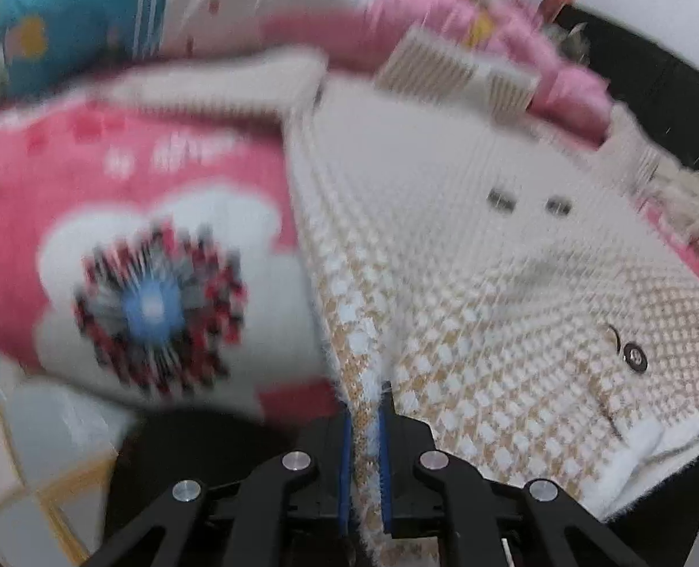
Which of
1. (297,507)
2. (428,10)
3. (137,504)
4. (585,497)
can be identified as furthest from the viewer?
(428,10)

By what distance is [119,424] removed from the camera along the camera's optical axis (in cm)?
17.5

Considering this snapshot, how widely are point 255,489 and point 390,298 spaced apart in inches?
4.11

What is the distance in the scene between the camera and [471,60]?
1.314 feet

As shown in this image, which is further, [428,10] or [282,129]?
[428,10]

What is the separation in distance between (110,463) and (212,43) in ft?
1.983

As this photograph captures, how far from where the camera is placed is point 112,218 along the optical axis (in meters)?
0.227

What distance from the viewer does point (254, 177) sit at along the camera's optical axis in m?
0.281

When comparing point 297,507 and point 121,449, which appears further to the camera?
point 121,449

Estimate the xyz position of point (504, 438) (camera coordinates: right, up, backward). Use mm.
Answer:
(68, -67, -134)

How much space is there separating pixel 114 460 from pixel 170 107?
1.185 ft

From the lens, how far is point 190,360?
0.207 meters

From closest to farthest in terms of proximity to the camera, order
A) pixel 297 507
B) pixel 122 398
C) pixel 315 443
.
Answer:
pixel 297 507 < pixel 315 443 < pixel 122 398

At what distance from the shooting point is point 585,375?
0.158 metres

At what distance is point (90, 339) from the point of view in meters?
0.194

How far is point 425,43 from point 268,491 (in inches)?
19.71

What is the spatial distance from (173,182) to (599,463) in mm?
347

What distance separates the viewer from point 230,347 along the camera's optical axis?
209mm

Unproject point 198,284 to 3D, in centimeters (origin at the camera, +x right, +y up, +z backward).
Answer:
(-9.6, 0.1, -21.2)

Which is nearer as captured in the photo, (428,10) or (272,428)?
(272,428)

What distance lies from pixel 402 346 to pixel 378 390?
0.028m

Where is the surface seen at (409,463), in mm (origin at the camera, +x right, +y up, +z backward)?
(15, -45, -80)

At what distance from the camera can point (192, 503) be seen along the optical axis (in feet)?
0.202
